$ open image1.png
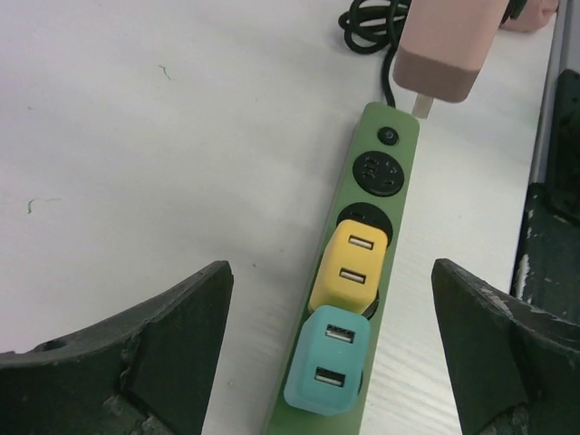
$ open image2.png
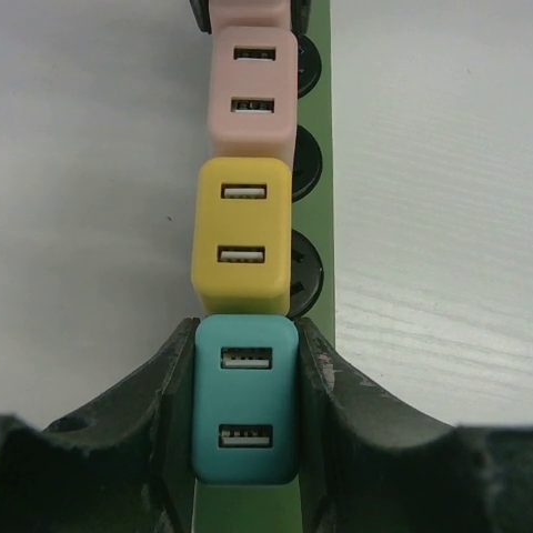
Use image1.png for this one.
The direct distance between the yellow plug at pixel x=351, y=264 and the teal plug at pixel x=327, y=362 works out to 4.4 cm.
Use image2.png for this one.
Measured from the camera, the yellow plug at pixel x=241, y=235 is 12.4 cm away.
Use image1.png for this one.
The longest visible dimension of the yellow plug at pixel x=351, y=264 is 4.2 cm.
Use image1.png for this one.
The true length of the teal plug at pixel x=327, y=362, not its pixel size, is 4.2 cm.
